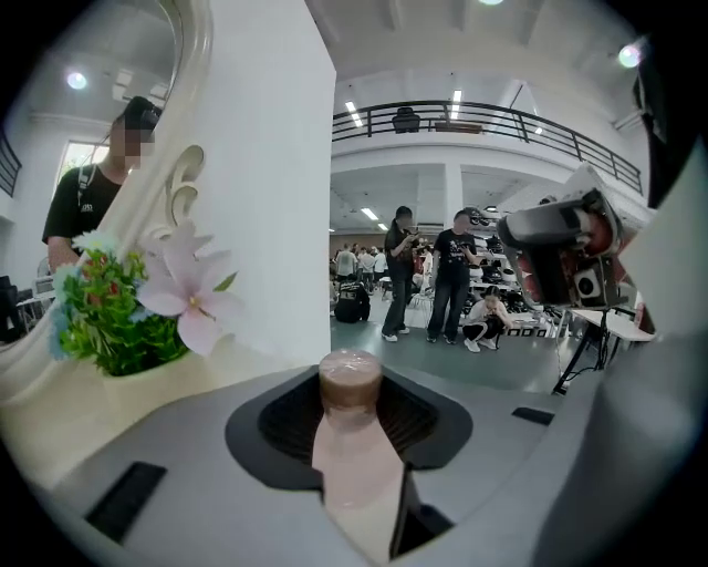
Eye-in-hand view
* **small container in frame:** yes
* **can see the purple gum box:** no
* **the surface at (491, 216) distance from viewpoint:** 1.8 m
